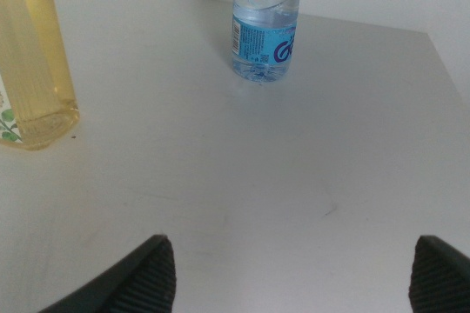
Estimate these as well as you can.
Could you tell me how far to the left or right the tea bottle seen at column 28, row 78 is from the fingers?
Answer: 7.2 inches to the left, approximately.
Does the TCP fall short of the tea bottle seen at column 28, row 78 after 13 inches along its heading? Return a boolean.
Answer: false
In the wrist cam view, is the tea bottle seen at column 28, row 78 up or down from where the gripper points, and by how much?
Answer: Shift 1.1 inches up to line up.
